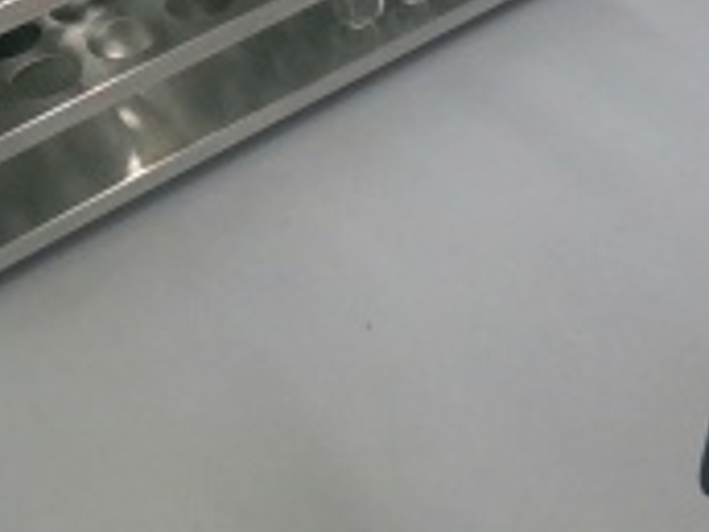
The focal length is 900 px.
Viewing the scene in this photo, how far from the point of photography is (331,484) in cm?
18.4

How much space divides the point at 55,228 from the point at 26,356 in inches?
1.44

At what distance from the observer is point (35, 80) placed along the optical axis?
0.217 meters

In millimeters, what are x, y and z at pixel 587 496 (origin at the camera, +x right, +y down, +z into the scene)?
(44, 45, 181)

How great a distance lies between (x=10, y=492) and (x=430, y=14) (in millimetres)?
182

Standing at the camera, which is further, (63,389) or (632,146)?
(632,146)

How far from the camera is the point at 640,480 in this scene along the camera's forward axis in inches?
7.23

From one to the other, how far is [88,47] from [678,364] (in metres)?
0.157

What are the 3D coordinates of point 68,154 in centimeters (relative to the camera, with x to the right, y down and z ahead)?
(-7.4, -2.9, 22.5)

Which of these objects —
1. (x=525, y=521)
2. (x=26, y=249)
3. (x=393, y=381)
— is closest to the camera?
(x=525, y=521)

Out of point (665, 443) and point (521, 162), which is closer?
point (665, 443)

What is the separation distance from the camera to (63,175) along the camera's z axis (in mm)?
227

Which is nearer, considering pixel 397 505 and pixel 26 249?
pixel 397 505

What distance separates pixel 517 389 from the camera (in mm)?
199

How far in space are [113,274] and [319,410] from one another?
7.0cm

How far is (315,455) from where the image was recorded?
18.9 cm

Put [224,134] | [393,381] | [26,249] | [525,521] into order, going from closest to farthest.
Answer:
[525,521], [393,381], [26,249], [224,134]

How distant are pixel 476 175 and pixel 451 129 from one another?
2.0cm

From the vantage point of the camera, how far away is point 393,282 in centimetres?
22.2

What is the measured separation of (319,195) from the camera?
0.804 ft

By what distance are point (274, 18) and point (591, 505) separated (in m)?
0.143

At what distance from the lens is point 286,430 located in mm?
194

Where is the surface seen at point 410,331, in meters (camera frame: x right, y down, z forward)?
(0.012, 0.015, 0.212)
